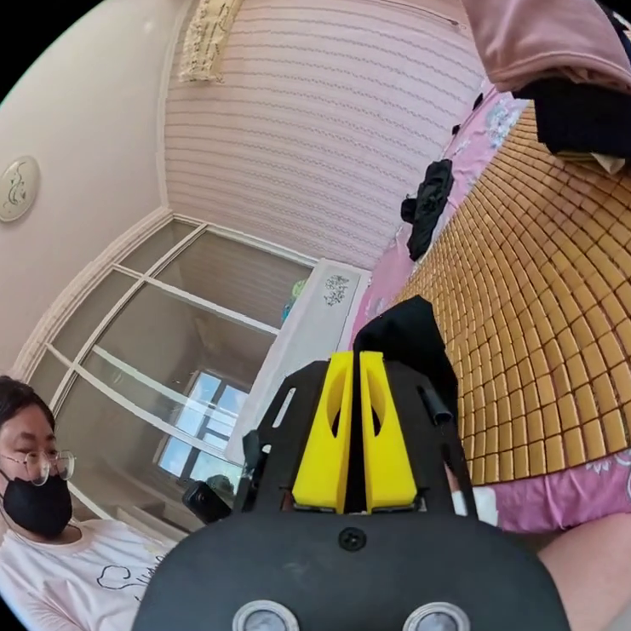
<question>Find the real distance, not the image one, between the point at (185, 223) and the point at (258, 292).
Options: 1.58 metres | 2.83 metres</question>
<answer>1.58 metres</answer>
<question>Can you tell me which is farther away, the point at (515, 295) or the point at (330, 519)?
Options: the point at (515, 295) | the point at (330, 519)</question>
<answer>the point at (515, 295)</answer>
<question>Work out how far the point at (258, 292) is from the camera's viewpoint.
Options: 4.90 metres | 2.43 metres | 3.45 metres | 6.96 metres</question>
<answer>2.43 metres</answer>
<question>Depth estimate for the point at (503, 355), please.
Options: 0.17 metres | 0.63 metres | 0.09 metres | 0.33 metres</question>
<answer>0.33 metres</answer>
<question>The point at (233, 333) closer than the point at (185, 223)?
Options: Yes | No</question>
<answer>Yes</answer>
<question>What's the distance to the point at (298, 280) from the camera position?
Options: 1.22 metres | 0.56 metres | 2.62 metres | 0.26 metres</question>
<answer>2.62 metres</answer>
